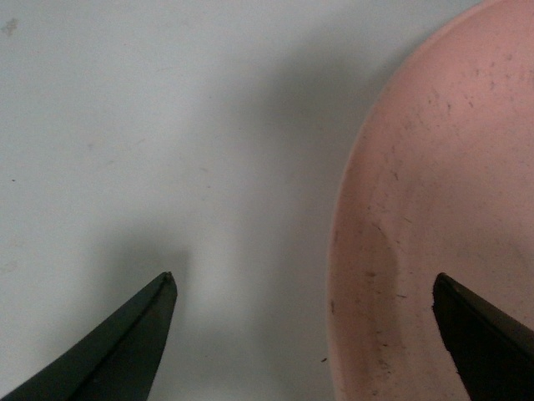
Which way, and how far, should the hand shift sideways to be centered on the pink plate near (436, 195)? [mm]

52 mm to the right.

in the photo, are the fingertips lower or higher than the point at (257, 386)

Higher.

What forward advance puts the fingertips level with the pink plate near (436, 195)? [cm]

2.8 cm.

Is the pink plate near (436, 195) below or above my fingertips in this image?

Above.

